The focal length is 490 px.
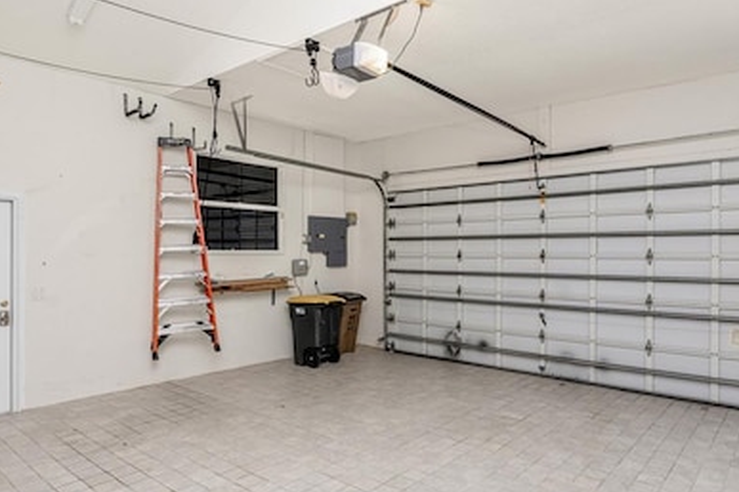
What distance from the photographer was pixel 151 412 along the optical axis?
4698 mm

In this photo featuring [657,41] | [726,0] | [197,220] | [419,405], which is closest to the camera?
[726,0]

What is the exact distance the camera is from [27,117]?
486 centimetres

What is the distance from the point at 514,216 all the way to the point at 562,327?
4.97ft

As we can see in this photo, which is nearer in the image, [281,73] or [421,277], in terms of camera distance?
[281,73]

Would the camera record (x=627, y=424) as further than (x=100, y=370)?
No

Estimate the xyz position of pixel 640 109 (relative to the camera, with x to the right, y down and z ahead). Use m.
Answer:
(3.00, -1.50, 5.29)

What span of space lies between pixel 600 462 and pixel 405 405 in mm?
1918

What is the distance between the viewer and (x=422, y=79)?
5.01 meters

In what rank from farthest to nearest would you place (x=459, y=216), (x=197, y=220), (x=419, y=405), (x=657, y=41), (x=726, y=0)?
(x=459, y=216)
(x=197, y=220)
(x=419, y=405)
(x=657, y=41)
(x=726, y=0)

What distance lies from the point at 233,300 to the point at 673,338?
16.9 feet

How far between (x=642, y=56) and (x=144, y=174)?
5261 millimetres

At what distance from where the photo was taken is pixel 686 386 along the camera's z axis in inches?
194

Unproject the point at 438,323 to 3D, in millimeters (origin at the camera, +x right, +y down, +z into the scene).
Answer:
(1024, 1126, 7111)

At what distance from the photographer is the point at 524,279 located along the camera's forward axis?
20.4ft

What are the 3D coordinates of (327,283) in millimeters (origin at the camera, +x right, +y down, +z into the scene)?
(-630, 583, 7721)

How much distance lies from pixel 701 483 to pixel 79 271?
5689 mm

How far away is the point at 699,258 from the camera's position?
490 centimetres

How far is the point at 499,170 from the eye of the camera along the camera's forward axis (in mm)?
6513

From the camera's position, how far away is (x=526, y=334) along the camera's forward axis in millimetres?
6183

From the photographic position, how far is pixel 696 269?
4913 millimetres

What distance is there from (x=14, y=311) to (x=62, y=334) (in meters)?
0.46

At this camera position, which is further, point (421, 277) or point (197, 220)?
point (421, 277)
